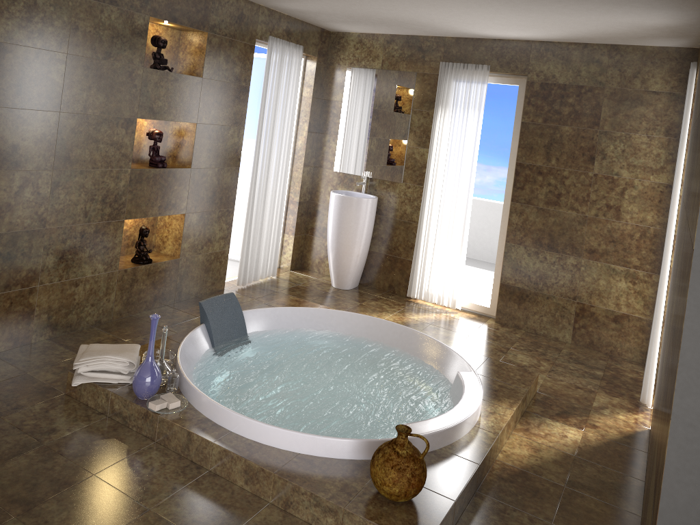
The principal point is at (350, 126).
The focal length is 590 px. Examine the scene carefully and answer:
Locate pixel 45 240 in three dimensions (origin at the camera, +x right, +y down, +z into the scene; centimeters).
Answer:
(-186, 70, 361)

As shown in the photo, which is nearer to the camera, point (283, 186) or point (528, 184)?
point (528, 184)

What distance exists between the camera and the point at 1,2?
322 centimetres

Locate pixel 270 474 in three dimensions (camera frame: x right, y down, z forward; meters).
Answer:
(-0.33, 1.44, 2.44)

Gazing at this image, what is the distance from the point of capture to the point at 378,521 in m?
2.22

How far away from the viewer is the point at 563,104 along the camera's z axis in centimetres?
502

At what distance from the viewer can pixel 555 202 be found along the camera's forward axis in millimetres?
5007

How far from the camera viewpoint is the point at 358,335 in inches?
166

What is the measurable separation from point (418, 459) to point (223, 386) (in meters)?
1.29

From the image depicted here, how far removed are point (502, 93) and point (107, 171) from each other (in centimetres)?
1760

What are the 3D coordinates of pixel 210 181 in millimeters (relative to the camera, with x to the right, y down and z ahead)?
(-1144, 449, 4834)

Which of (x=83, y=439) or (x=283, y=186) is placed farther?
(x=283, y=186)

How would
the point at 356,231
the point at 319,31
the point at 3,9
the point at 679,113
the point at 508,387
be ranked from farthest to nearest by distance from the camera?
the point at 319,31 > the point at 356,231 > the point at 679,113 > the point at 508,387 > the point at 3,9

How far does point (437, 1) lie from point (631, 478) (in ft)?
9.78

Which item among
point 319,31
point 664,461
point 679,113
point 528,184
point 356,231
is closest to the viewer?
point 664,461

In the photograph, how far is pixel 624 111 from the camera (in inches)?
189

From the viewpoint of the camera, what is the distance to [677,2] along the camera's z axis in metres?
3.34

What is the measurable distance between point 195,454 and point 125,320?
69.6 inches

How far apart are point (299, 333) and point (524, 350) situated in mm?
1805

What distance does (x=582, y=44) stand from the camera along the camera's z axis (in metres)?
4.97

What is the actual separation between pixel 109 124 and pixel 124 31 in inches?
24.8

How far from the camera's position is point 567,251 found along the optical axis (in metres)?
4.94

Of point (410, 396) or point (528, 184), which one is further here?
point (528, 184)
